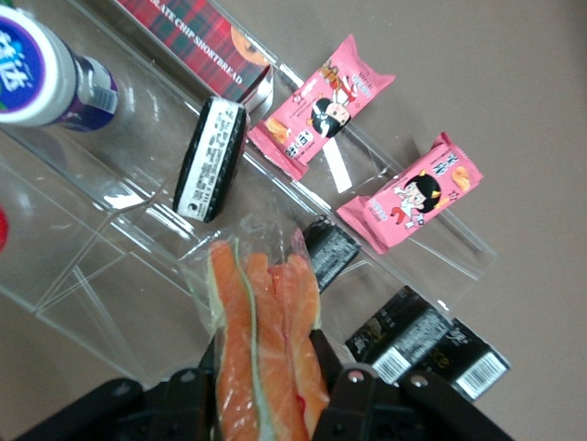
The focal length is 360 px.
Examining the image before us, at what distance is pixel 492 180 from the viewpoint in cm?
38.2

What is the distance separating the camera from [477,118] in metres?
0.371

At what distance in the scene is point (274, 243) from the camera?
0.180 m

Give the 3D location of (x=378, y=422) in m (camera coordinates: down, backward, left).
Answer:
(0.055, -0.097, -0.023)

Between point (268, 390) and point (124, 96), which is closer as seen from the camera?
point (268, 390)

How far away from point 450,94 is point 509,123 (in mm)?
75

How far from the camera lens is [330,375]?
110 mm

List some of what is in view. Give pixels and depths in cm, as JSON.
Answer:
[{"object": "sandwich", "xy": [261, 304], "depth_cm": 14.2}]

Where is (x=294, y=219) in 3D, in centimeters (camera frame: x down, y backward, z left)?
(-0.1, -36.2, -0.1)

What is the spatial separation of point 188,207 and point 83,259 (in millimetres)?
202

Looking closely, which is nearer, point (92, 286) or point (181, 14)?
point (181, 14)

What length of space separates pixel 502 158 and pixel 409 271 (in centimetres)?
15.7

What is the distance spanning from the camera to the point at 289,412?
0.109 meters

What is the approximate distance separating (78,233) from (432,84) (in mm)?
384

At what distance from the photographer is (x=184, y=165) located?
219 mm

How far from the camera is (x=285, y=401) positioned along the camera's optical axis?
4.39 inches

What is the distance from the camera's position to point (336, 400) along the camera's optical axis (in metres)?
0.093
